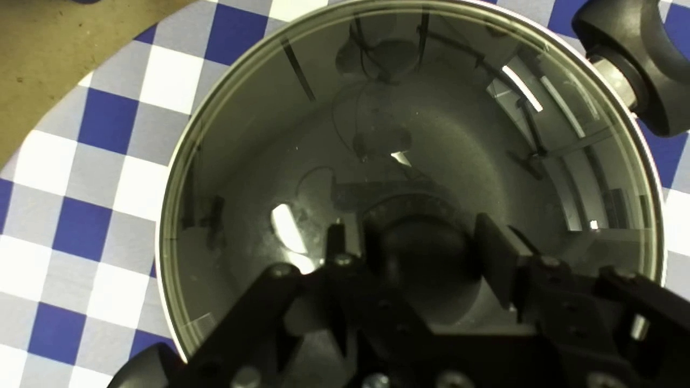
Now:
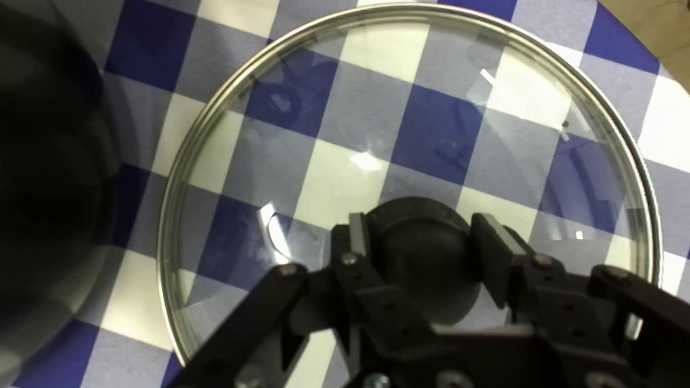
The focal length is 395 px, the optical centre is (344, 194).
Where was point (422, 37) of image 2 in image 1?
out of view
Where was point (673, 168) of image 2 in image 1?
out of view
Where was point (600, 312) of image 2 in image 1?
on the gripper
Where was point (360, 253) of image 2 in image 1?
on the gripper
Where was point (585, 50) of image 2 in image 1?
out of view
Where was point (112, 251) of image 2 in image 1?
hidden
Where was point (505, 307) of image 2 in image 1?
on the gripper
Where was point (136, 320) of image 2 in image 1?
hidden
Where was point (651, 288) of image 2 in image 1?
on the gripper
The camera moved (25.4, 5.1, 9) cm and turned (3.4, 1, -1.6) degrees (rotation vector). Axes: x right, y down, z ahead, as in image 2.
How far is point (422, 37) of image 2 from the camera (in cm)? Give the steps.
Match in image 1: out of view, so can't triangulate
Depth ~ 20.7 cm
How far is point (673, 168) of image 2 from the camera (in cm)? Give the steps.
Match in image 1: out of view, so can't triangulate
Depth ~ 20.2 cm
